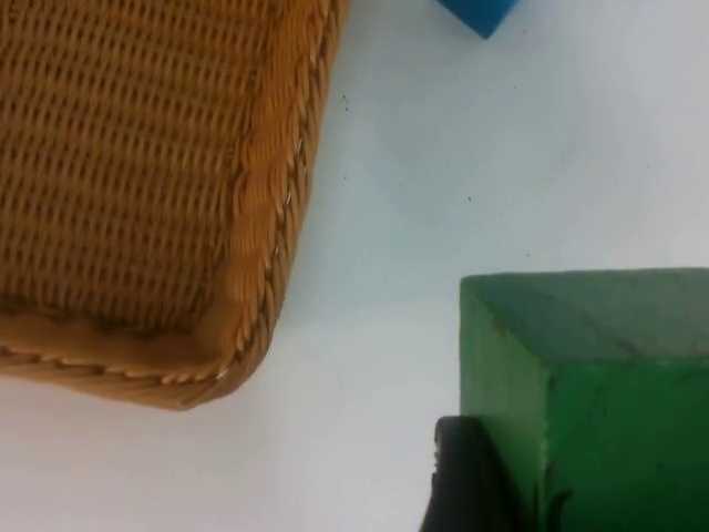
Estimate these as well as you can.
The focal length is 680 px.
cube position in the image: 587,400
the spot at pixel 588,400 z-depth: 3.2 inches.
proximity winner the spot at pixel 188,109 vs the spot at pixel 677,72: The spot at pixel 188,109.
